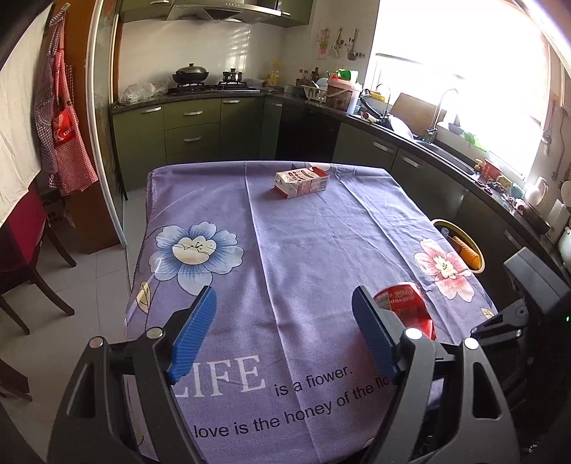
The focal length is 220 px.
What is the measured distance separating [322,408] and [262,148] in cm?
199.8

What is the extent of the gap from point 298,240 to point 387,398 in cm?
26.3

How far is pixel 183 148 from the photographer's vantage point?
1.528 metres

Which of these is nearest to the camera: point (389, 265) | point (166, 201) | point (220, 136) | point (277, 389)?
point (277, 389)

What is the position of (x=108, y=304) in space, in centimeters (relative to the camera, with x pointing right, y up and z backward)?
(-92.1, -37.3, -83.6)

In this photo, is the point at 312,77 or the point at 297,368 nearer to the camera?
the point at 297,368

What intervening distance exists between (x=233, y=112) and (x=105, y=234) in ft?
4.383

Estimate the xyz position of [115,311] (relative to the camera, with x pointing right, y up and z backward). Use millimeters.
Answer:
(-856, -392, -822)

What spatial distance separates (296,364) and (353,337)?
0.256 feet

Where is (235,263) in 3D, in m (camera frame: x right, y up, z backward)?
(-0.065, -0.041, -0.294)

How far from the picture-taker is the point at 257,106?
165.2 cm

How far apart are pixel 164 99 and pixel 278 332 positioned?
1683mm

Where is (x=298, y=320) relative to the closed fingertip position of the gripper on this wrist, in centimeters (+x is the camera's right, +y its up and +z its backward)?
(1.8, -6.6, -11.2)

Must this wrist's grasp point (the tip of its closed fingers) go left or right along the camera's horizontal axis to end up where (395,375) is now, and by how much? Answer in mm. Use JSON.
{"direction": "right", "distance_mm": 40}

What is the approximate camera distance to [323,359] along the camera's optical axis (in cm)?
20.8

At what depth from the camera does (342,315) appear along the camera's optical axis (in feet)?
0.834

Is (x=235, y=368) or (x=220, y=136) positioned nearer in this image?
(x=235, y=368)

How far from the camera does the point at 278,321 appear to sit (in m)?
0.237

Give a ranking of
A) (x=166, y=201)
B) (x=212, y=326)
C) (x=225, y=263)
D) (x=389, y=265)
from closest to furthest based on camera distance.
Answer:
(x=212, y=326) < (x=225, y=263) < (x=389, y=265) < (x=166, y=201)

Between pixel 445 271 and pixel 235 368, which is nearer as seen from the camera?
pixel 235 368

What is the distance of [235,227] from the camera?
35.0 centimetres

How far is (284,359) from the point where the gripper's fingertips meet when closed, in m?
0.121

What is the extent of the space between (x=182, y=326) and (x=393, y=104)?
1.807 metres

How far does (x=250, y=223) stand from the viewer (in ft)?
1.187

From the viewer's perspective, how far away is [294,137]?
1.502m

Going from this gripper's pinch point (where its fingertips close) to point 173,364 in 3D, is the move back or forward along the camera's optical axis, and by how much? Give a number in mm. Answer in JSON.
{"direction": "back", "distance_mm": 69}

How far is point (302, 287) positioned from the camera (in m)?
0.280
